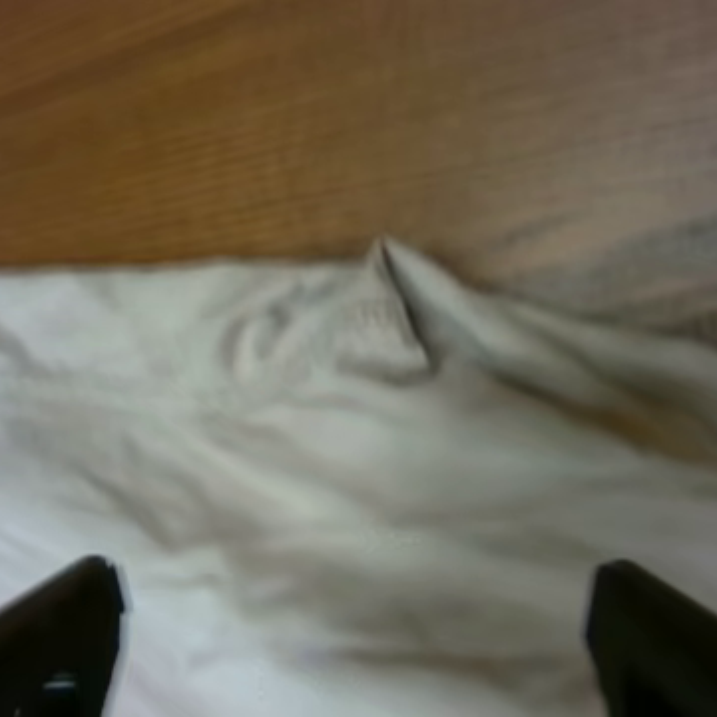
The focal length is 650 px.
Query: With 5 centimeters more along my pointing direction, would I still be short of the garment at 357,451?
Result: Yes.
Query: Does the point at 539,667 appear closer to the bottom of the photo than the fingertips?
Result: Yes.
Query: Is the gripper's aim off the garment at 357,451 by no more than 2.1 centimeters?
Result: No.
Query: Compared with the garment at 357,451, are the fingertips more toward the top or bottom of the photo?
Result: Bottom.
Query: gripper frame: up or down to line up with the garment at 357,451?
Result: Down.
